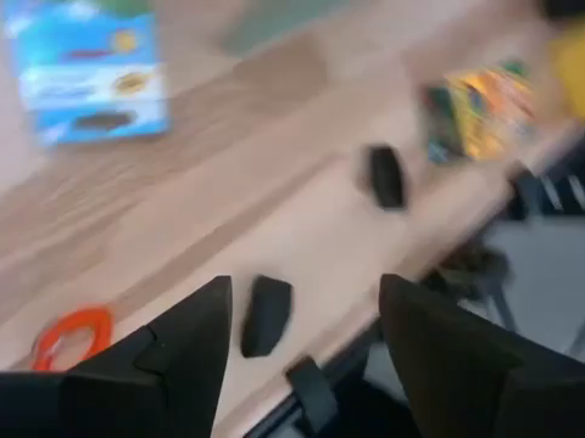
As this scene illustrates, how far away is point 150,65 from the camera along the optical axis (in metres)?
0.225

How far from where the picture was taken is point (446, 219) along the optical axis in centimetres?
38.1

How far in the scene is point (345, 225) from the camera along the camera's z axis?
12.86 inches

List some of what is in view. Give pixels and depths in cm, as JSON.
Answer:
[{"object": "black clip", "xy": [266, 315], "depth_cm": 27.3}]

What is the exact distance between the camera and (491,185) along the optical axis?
1.339 ft

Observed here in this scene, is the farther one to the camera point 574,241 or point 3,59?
point 574,241

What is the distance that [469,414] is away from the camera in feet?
0.222

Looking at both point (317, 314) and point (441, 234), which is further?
point (441, 234)

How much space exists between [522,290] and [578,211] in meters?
1.217

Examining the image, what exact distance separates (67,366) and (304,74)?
0.259 meters

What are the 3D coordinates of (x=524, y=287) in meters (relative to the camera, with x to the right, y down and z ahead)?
(1.010, 0.301, 1.752)

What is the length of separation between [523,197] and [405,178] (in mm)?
169

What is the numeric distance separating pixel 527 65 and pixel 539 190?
0.134 m

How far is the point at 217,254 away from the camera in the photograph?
27.7cm

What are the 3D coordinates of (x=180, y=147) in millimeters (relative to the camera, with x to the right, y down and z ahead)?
(-75, -48, 262)

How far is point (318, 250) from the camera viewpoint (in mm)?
315

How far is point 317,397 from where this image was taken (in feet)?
1.012

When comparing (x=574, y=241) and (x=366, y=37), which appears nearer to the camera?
(x=366, y=37)
